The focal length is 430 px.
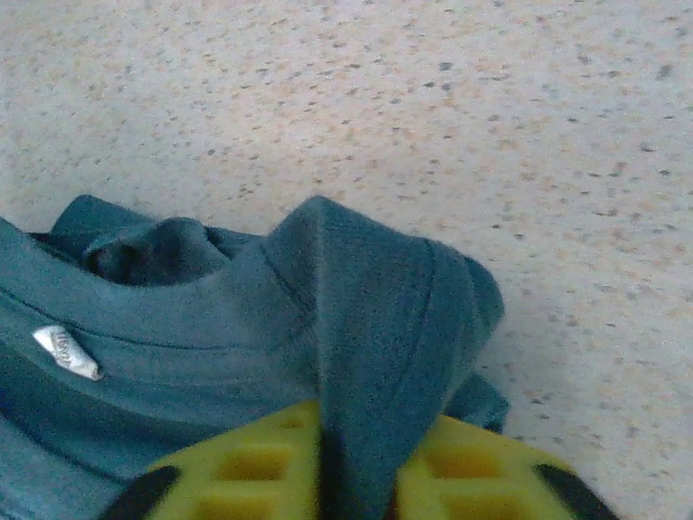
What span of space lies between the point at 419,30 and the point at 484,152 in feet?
0.193

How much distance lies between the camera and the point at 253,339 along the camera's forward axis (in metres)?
0.098

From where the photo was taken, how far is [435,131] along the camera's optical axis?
160 mm

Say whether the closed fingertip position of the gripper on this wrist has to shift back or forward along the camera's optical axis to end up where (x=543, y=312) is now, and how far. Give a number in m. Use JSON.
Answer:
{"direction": "forward", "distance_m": 0.046}

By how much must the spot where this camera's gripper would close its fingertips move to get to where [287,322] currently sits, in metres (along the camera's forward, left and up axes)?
(0.002, 0.015, 0.022)

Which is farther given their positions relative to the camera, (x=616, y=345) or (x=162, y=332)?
(x=616, y=345)

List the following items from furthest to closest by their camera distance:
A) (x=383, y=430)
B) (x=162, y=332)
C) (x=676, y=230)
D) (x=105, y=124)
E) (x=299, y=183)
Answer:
(x=105, y=124), (x=299, y=183), (x=676, y=230), (x=162, y=332), (x=383, y=430)

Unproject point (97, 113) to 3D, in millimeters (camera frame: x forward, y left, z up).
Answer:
(229, 136, 82)

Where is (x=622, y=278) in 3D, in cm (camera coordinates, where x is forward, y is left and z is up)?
(13.2, -8.6, -0.5)

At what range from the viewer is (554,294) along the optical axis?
0.453ft

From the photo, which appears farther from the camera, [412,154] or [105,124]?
[105,124]

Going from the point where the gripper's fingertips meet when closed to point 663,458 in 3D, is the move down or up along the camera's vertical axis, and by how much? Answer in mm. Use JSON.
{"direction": "down", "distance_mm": 22}

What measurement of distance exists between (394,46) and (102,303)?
143 millimetres

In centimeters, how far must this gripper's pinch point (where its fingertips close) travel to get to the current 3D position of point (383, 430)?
2.6

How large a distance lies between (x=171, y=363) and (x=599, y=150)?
0.478 feet

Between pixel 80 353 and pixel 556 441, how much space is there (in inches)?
5.53

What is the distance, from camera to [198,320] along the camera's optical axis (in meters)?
0.102

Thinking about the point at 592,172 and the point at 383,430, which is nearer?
the point at 383,430

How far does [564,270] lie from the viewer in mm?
138

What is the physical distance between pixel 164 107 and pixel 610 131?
196 mm

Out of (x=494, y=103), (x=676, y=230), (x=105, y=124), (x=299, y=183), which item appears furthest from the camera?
(x=105, y=124)

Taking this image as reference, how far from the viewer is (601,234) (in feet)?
0.445

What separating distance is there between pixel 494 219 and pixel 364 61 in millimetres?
86

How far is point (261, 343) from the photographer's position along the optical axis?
3.84 inches

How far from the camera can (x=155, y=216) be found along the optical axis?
0.203m

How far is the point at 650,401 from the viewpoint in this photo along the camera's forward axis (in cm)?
12.5

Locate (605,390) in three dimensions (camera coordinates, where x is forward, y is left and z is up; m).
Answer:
(0.129, -0.079, -0.039)
